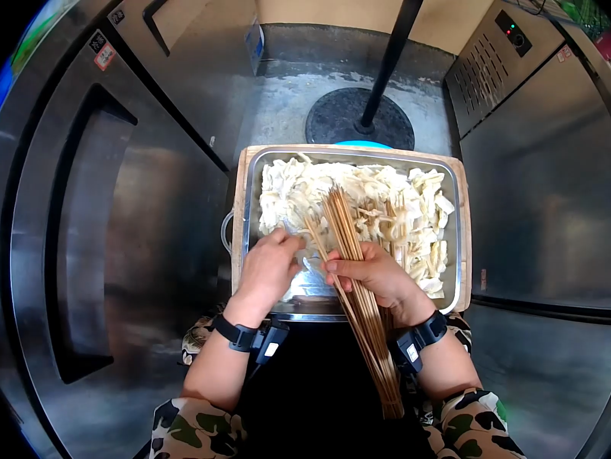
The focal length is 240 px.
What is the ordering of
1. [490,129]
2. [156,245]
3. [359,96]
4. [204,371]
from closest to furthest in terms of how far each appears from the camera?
[204,371] < [156,245] < [490,129] < [359,96]

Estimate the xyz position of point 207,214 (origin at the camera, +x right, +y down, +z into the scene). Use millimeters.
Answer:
(-222, -35, 499)

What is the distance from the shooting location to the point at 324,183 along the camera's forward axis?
0.410 m

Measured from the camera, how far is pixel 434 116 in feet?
2.834

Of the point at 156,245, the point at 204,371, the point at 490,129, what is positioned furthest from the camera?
the point at 490,129

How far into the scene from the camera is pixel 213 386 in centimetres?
23.5

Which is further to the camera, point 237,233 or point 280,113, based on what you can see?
point 280,113

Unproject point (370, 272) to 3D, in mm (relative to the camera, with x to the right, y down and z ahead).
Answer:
(79, 52, 276)

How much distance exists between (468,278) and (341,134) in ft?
2.024

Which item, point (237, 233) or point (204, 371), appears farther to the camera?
point (237, 233)

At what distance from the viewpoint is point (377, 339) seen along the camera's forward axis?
29.5cm

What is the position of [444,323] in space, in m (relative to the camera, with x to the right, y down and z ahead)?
(0.184, 0.125, 0.256)

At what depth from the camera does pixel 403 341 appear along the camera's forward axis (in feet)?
0.790

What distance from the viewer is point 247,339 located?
0.271 m

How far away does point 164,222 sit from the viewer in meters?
0.380

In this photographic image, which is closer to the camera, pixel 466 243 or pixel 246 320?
pixel 246 320

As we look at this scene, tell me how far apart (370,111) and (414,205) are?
440 millimetres

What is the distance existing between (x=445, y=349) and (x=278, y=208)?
34.4 centimetres

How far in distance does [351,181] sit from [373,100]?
39.6 cm

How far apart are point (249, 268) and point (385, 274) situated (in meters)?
0.180

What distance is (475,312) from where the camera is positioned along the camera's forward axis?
59.7cm

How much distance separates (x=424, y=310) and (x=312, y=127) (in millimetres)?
735

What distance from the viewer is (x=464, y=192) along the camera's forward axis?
1.397ft
